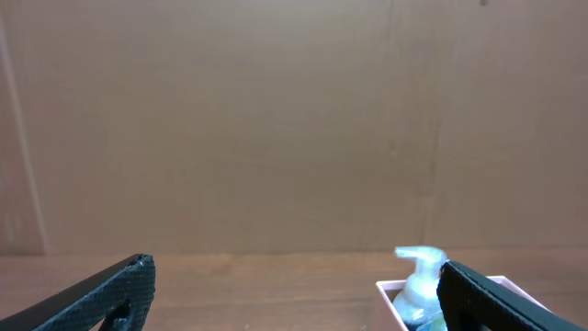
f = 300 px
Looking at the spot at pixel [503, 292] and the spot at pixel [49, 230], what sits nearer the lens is the spot at pixel [503, 292].
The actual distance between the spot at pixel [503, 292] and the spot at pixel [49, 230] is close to 77 centimetres.
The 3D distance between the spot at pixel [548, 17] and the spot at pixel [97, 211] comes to 99 centimetres.
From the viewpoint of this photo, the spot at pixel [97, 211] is 60 centimetres away.
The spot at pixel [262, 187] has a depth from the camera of 62 centimetres.
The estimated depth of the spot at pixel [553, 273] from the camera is 61 centimetres.
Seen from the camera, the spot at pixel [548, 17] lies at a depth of 59 centimetres.
